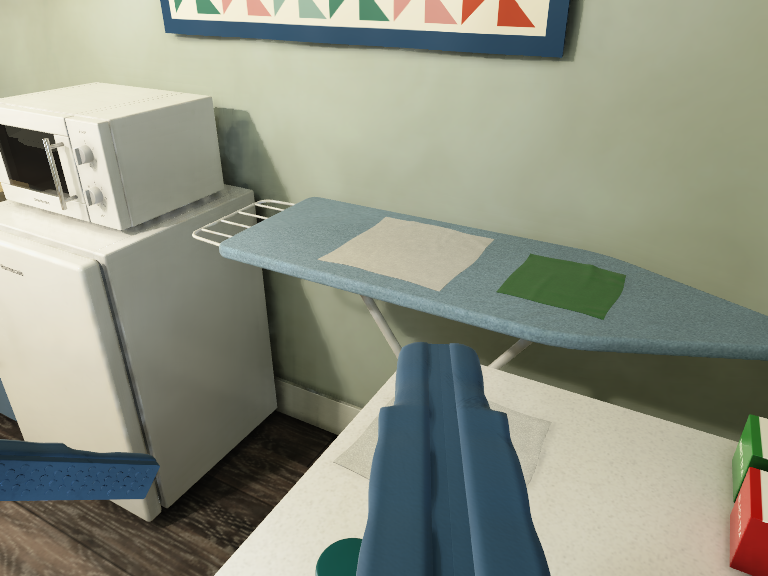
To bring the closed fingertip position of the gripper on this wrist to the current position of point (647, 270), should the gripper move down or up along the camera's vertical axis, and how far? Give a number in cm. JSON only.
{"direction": "up", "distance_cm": 5.9}

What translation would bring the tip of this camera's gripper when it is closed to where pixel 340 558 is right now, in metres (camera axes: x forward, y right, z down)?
(0.160, -0.039, 0.127)

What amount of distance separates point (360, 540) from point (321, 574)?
0.097 ft

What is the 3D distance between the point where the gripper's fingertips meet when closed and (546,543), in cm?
50.1

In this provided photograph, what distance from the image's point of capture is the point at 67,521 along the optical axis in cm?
171.2

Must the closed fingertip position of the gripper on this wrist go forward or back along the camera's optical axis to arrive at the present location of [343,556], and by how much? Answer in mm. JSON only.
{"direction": "forward", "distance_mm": 161}

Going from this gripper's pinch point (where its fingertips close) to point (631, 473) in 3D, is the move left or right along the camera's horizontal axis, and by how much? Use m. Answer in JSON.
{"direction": "right", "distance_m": 0.266}

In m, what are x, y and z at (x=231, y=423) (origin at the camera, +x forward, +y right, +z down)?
(1.881, -0.488, 0.434)

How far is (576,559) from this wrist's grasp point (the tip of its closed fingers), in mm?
500

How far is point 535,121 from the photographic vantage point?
1271 millimetres

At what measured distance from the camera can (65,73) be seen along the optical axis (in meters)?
1.951

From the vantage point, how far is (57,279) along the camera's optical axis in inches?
52.57

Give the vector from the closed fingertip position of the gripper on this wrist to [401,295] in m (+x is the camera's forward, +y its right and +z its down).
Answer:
(0.938, 0.018, -0.009)

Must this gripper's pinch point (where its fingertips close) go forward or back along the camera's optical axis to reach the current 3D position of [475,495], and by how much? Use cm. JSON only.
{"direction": "back", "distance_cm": 6.7}

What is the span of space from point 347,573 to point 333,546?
1.9 cm

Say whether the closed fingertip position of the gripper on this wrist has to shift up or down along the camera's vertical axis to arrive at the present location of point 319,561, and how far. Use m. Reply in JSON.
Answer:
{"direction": "down", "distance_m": 0.128}

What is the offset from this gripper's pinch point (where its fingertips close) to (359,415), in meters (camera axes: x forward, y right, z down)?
(0.588, -0.046, 0.140)

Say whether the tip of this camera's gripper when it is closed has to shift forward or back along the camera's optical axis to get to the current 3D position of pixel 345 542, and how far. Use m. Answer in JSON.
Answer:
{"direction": "forward", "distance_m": 0.170}

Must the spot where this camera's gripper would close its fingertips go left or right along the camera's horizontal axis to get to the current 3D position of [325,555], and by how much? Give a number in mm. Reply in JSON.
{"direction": "left", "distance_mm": 48}

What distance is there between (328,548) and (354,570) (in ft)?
0.068
